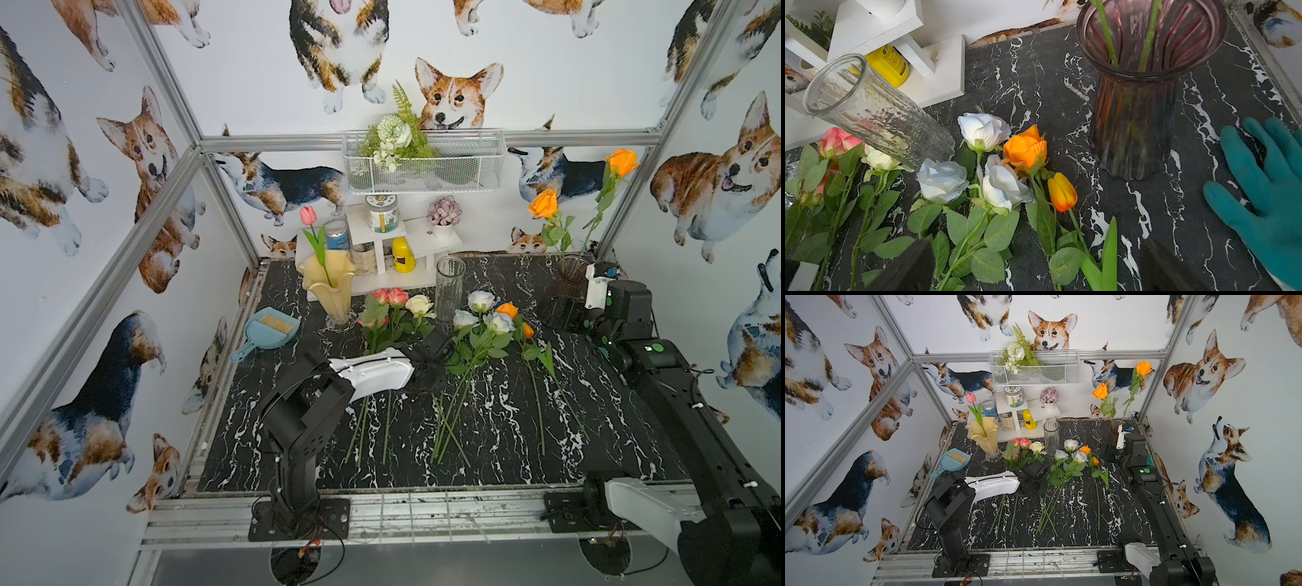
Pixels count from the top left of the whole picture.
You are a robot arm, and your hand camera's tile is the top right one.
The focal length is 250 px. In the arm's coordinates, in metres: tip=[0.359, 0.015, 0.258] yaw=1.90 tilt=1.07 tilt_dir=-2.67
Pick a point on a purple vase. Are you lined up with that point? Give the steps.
Purple vase: at (1133, 122)
Spot straight below the gripper: (1088, 275)
Error right in the picture ≈ 0.063 m
Error up in the picture ≈ 0.108 m
Picture right, in the arm's axes = (cos(yaw), sin(yaw)) = (cos(1.90), sin(1.90)) = (-0.323, 0.946)
Picture up, in the arm's axes = (-sin(yaw), cos(yaw)) = (-0.946, -0.323)
Move = error right × picture right + error up × picture up = 0.063 × (-0.323, 0.946) + 0.108 × (-0.946, -0.323) = (-0.123, 0.025) m
New position = tip + move = (0.359, 0.015) + (-0.123, 0.025) = (0.236, 0.040) m
Distance to move = √((-0.123)² + 0.025²) = 0.126 m
Lined up (within 0.02 m)? 0.126 ≥ 0.02, so no
